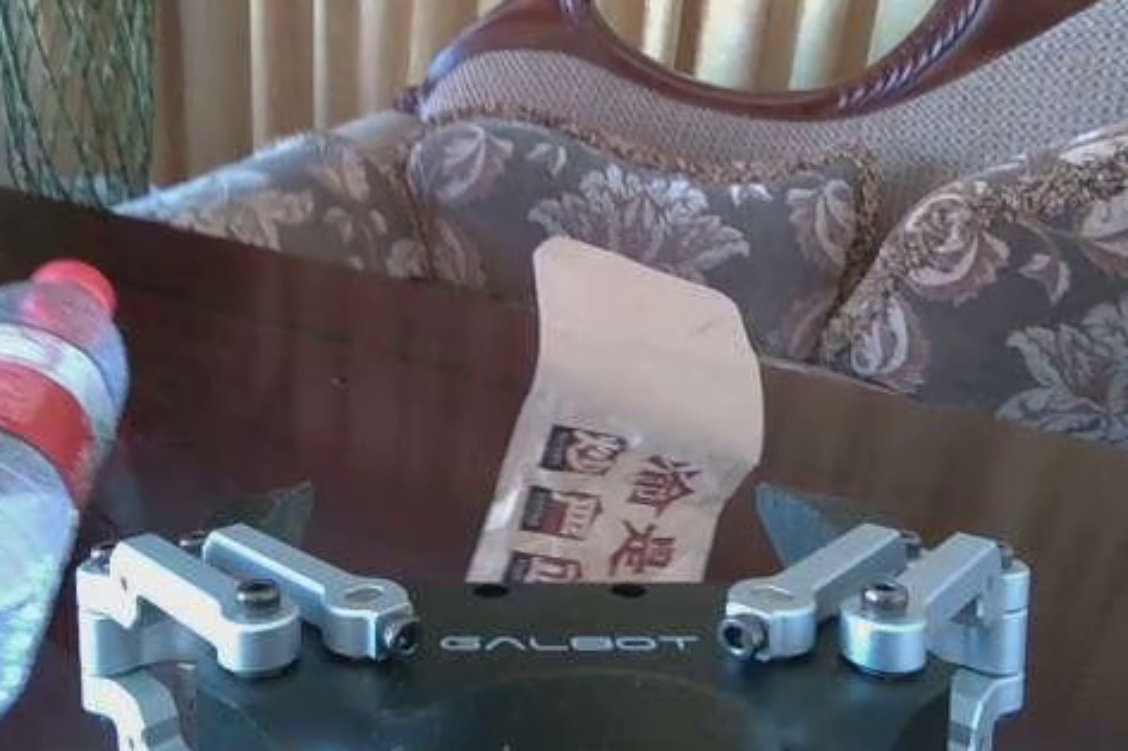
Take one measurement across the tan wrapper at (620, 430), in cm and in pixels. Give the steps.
Real size ~ 6.3 cm
Edges: (522, 410), (756, 460)
Apparent size = sqrt((756 - 522)**2 + (460 - 410)**2) = 239 px
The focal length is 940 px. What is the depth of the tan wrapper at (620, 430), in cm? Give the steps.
Distance = focal length * real size / apparent size = 940 * 6.3 / 239 = 24.8 cm
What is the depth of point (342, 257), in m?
1.313
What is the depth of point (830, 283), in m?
1.305
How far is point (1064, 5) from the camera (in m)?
1.320
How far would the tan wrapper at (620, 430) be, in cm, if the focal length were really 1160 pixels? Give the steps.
Distance = focal length * real size / apparent size = 1160 * 6.3 / 239 = 30.6 cm
